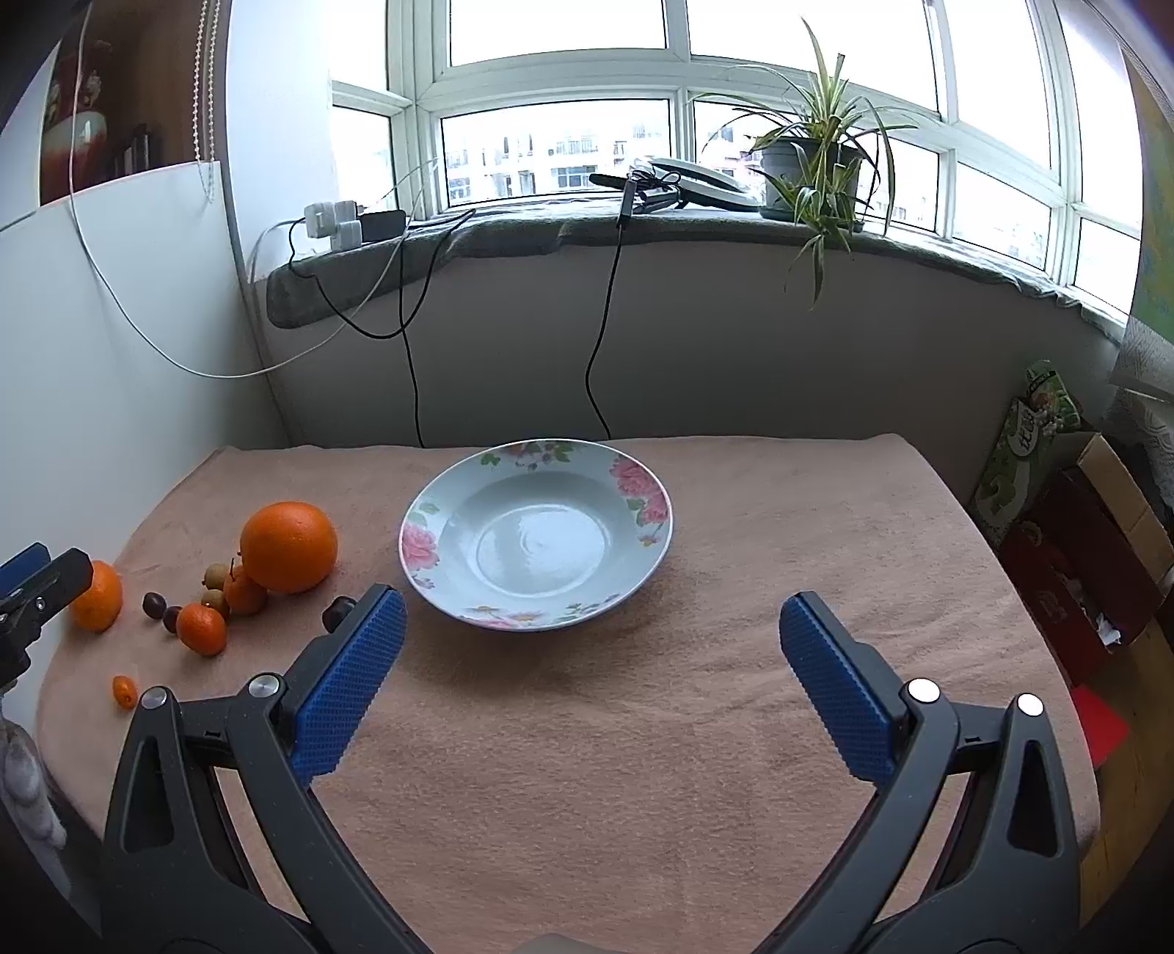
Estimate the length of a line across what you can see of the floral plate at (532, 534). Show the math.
True span ~ 17.5 cm
Edge pixels: (401, 560), (671, 511)
Span in the image = sqrt((671 - 401)**2 + (560 - 511)**2) = 274 px
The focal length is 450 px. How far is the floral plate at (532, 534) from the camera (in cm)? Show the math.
Depth = focal length * true span / span in the image = 450 * 17.5 / 274 = 28.7 cm
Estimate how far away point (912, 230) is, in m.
1.029
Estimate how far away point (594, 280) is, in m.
0.465
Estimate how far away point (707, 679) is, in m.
0.215
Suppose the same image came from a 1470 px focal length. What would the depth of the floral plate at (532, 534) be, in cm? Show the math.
Depth = focal length * true span / span in the image = 1470 * 17.5 / 274 = 93.9 cm
